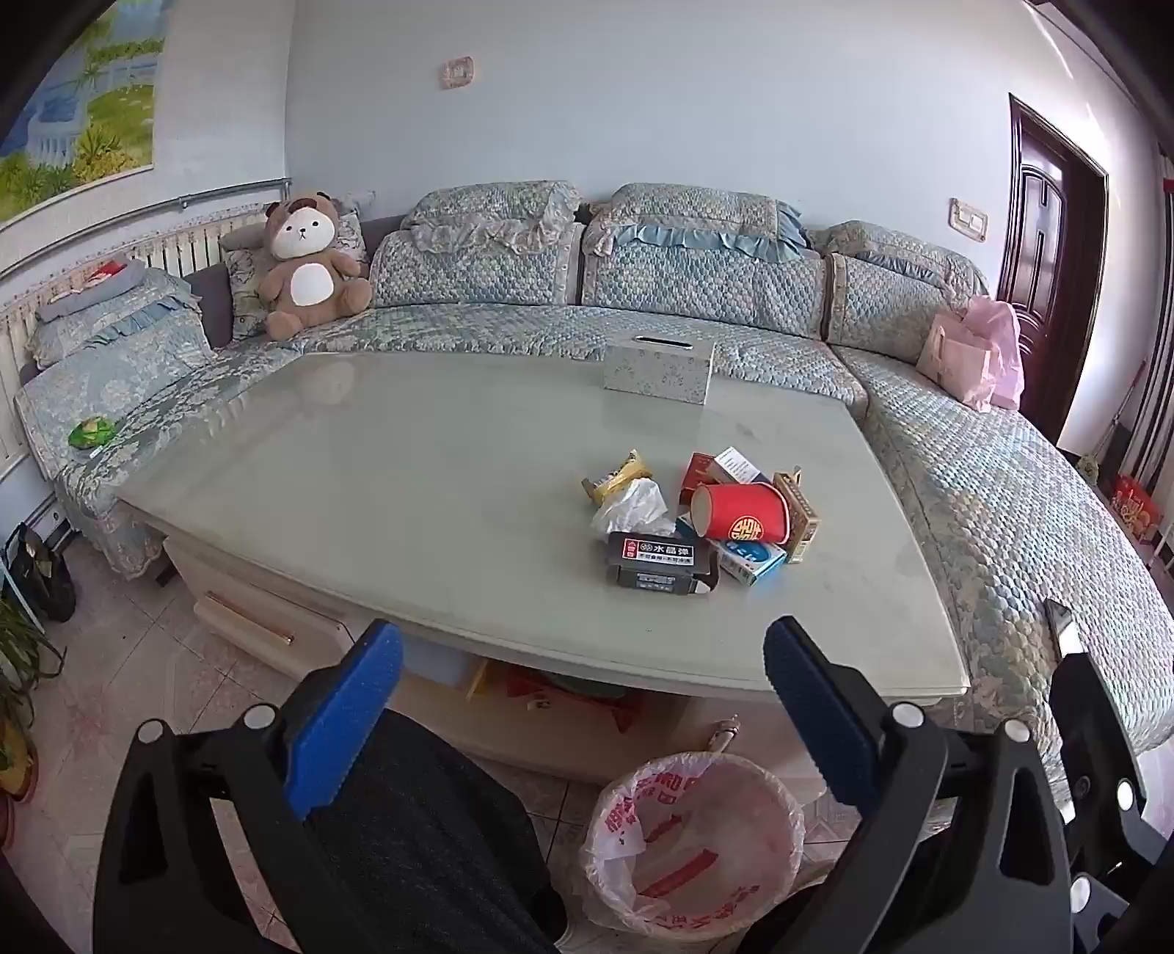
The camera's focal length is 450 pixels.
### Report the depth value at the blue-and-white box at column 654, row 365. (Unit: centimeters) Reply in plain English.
The depth of the blue-and-white box at column 654, row 365 is 75.5 cm.

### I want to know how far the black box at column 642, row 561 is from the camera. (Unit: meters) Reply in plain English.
The distance between the lens and the black box at column 642, row 561 is 0.420 m.

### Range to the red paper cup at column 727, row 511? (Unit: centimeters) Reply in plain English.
Looking through the camera, the red paper cup at column 727, row 511 is about 42.0 cm away.

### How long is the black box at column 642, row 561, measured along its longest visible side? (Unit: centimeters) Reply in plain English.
The estimate for the length of the black box at column 642, row 561 is 10.7 cm.

